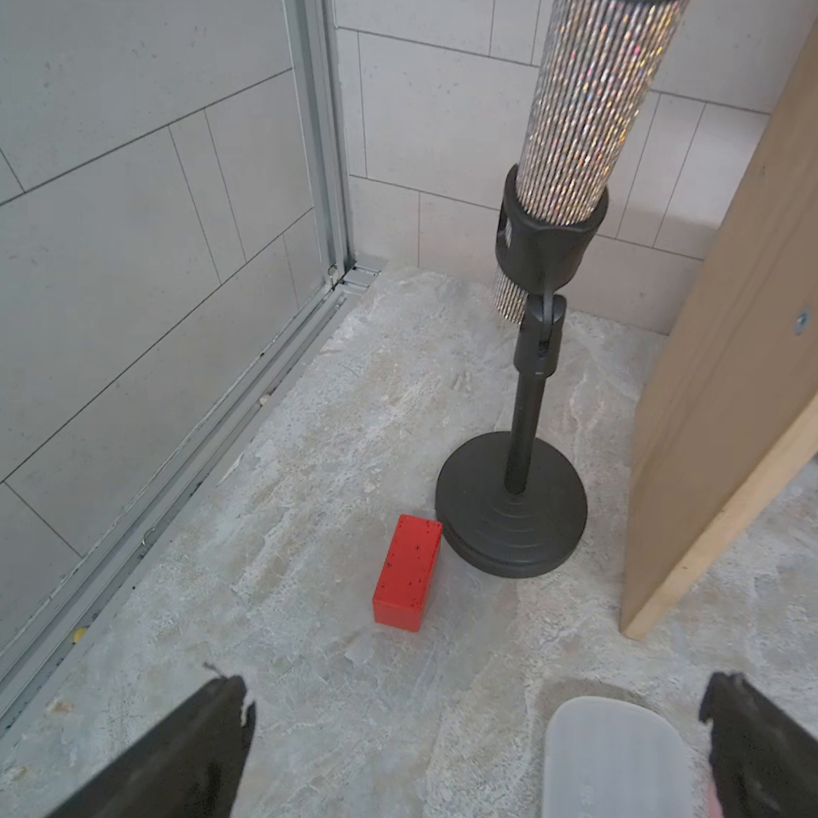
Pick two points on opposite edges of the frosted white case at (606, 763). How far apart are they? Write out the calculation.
Real size ~ 8.1 cm
Edge pixels: (543, 763), (692, 763)
Size in pixels = 692 - 543 = 149 px
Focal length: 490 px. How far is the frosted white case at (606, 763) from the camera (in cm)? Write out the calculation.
Distance = focal length * real size / size in pixels = 490 * 8.1 / 149 = 26.6 cm
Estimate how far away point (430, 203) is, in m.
0.521
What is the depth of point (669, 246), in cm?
48.1
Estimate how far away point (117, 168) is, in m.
0.300
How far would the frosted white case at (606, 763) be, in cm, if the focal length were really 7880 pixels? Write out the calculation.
Distance = focal length * real size / size in pixels = 7880 * 8.1 / 149 = 428.4 cm
